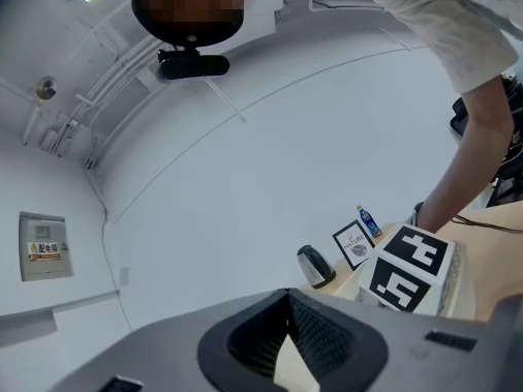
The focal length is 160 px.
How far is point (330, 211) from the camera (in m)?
0.96
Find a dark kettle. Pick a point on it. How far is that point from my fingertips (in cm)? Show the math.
Where the fingertips would meet: pixel (292, 285), depth: about 11.0 cm
Dark kettle: pixel (313, 267), depth: about 74.1 cm
Ahead = object depth - fingertip depth = 74.1 - 11.0 = 63.1 cm
Right of the fingertips: about 15.2 cm
Down from the fingertips: about 21.2 cm
Straight-line distance = sqrt(ahead^2 + right^2 + down^2) = sqrt(63.1^2 + 15.2^2 + 21.2^2) = 68.3 cm
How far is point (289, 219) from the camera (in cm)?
98.2
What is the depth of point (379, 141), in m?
0.99
